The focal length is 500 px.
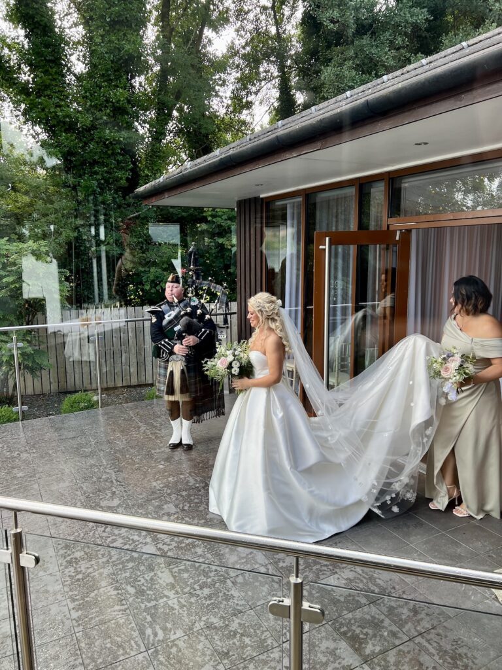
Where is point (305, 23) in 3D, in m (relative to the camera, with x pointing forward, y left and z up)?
(13.91, -1.51, 8.59)

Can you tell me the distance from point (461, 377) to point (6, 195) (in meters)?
8.69

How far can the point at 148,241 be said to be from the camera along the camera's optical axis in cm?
1040

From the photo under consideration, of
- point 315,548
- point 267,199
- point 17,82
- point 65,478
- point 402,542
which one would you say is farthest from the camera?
point 17,82

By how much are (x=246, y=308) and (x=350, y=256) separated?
305cm

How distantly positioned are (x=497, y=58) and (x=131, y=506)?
351cm

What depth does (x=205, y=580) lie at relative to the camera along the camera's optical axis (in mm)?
1628

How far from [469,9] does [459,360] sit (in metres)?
12.9

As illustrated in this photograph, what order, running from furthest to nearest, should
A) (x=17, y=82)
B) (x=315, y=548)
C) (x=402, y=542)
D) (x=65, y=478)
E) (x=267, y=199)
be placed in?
1. (x=17, y=82)
2. (x=267, y=199)
3. (x=65, y=478)
4. (x=402, y=542)
5. (x=315, y=548)

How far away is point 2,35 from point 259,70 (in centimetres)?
657

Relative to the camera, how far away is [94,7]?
10828mm

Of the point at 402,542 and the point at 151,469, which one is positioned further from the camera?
the point at 151,469

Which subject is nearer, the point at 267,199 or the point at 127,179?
the point at 267,199

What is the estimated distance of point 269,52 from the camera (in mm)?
13984

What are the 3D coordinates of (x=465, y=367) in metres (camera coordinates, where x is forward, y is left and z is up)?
(3.31, -1.41, -0.21)

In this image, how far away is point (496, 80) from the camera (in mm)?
2258

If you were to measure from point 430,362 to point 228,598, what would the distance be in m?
2.34

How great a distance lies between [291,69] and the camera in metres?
13.8

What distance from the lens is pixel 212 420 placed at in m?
5.89

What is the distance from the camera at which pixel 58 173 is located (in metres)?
9.81

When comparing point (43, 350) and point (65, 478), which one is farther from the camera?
point (43, 350)

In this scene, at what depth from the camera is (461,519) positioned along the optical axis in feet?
11.1

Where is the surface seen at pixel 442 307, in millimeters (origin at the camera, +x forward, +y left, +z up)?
(6070, -2305, 335)
